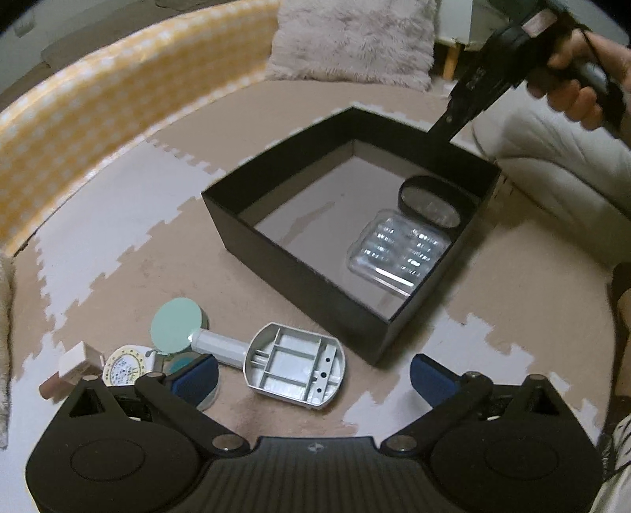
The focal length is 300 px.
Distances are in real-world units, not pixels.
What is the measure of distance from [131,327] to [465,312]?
0.944 feet

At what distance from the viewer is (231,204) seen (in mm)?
241

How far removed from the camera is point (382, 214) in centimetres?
25.7

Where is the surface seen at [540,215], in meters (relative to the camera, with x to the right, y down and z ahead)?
(0.269, -0.086, 0.265)

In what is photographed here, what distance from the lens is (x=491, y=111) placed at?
0.949ft

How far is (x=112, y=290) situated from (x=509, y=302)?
38.0cm

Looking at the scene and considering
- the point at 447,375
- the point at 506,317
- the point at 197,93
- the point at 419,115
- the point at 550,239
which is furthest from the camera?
the point at 197,93

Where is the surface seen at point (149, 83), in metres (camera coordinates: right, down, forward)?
(-0.298, -0.370, 0.371)

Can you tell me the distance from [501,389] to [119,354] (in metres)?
0.252

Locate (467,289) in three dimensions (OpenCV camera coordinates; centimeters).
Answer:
(12.7, 0.1, 22.2)

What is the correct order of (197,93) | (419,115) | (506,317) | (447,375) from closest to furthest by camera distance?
1. (447,375)
2. (506,317)
3. (419,115)
4. (197,93)

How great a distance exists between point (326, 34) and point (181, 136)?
0.354m

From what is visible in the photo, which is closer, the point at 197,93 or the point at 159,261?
the point at 159,261

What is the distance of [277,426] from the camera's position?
17.9cm

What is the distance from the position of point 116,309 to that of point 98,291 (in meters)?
0.048

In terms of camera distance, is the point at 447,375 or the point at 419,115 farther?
the point at 419,115

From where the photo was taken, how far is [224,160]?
1.182ft

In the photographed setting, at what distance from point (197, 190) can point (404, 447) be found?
35.2cm

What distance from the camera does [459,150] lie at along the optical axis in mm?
226

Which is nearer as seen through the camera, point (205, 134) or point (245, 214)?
point (245, 214)

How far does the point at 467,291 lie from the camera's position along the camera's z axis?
0.727ft

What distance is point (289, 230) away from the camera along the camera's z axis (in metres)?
0.268

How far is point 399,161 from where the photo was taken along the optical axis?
28.8cm
